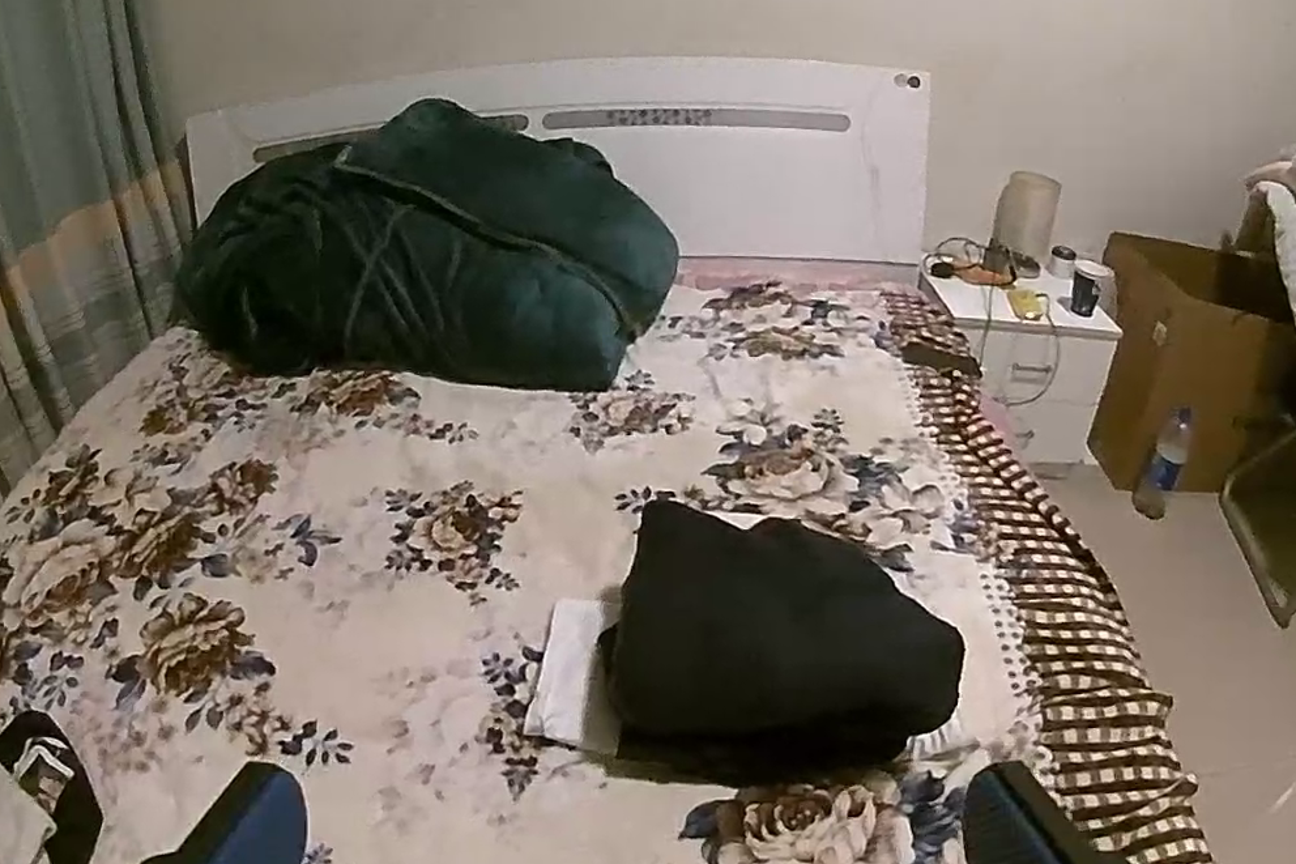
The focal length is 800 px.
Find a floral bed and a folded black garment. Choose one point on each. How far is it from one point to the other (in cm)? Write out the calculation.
Floral bed: at (311, 587), depth ≈ 95.4 cm
Folded black garment: at (775, 646), depth ≈ 70.9 cm
Difference across the image ≈ 53.1 cm
Depth difference = 95.4 − 70.9 = 24.5 cm
Total distance = √(difference across the image² + depth difference²) = √(53.1² + 24.5²) = 58.5 cm
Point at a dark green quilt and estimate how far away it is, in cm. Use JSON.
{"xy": [429, 254], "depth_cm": 132.4}
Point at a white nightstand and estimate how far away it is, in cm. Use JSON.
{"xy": [1028, 339], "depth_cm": 161.3}
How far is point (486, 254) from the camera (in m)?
1.34
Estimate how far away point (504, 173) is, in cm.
142.5
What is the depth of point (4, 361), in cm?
126.2
